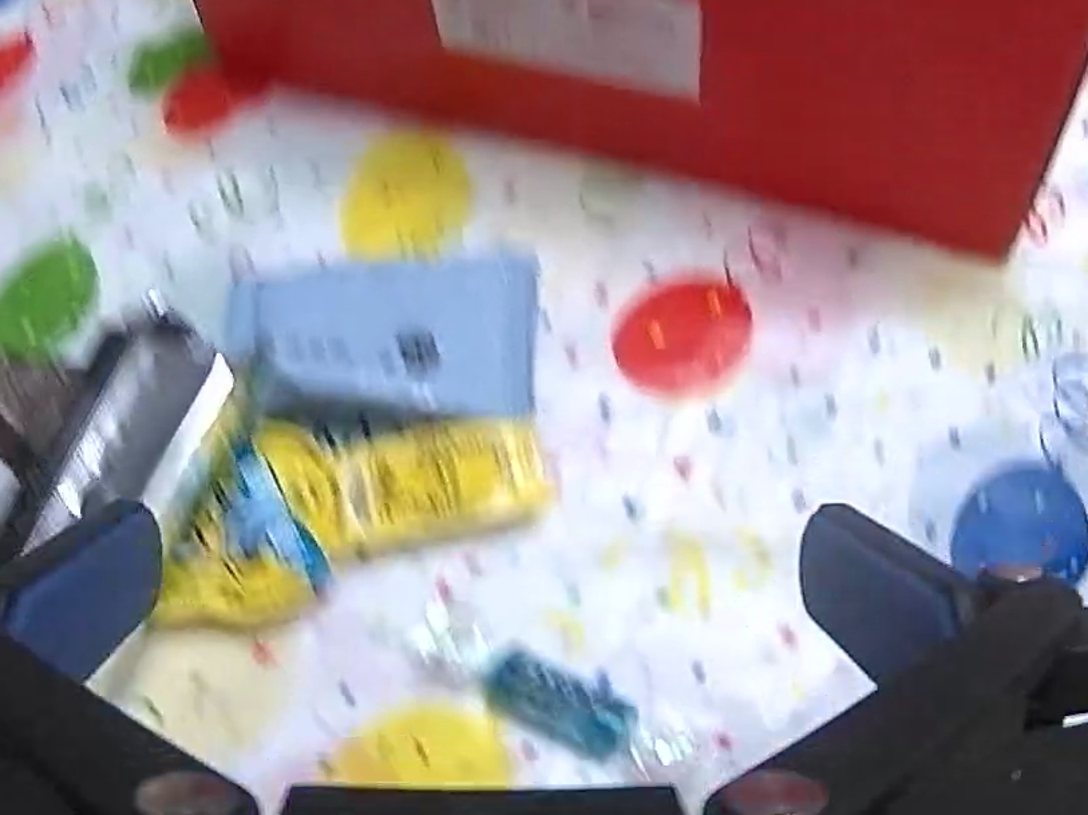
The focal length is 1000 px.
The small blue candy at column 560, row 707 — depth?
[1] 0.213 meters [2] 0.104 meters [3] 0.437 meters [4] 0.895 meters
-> [1] 0.213 meters
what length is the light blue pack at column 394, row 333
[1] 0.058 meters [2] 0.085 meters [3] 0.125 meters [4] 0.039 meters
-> [2] 0.085 meters
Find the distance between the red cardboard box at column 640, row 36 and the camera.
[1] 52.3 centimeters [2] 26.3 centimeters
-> [2] 26.3 centimeters
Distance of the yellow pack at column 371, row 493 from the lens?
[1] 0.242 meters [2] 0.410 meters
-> [1] 0.242 meters
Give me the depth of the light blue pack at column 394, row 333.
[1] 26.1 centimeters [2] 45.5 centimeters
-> [1] 26.1 centimeters
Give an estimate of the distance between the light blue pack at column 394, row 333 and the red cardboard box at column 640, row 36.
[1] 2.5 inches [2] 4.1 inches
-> [2] 4.1 inches
